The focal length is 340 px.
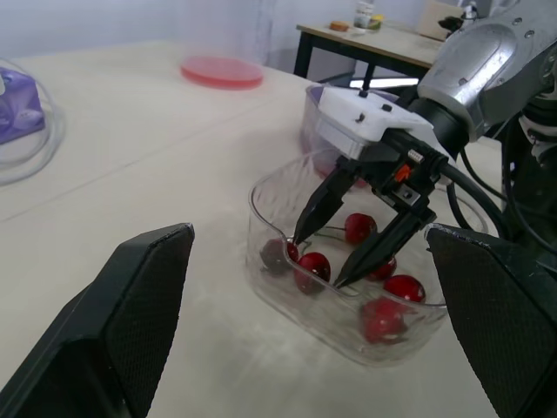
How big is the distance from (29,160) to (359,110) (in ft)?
1.114

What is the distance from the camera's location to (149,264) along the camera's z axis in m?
0.071

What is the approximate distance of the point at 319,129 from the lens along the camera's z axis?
0.195 metres

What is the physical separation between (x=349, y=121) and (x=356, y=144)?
0.013 meters

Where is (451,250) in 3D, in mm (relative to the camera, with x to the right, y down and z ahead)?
(45, 10, 91)

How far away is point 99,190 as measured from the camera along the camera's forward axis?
12.66 inches

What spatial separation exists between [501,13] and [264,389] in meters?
0.270

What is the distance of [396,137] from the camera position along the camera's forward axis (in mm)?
177

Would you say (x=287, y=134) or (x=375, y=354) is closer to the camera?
(x=375, y=354)

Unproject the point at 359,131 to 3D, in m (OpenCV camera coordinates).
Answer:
(0.039, -0.042, 0.174)

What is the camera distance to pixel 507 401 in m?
0.067

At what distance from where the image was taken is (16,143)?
36.1 centimetres

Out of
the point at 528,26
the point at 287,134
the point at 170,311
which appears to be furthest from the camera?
the point at 287,134

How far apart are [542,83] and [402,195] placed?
113 mm

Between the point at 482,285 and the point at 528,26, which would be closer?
the point at 482,285

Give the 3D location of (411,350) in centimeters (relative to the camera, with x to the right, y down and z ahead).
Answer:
(8.9, 9.5, 23.7)

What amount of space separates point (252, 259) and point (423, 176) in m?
0.135

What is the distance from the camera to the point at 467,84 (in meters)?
0.204

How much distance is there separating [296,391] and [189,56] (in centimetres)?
57.8

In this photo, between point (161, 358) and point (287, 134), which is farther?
point (287, 134)

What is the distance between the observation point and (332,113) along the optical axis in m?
0.182

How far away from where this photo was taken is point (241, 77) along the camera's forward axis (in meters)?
0.638

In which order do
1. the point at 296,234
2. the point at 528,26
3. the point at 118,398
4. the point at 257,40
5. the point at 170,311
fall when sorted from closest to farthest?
the point at 118,398
the point at 170,311
the point at 528,26
the point at 296,234
the point at 257,40
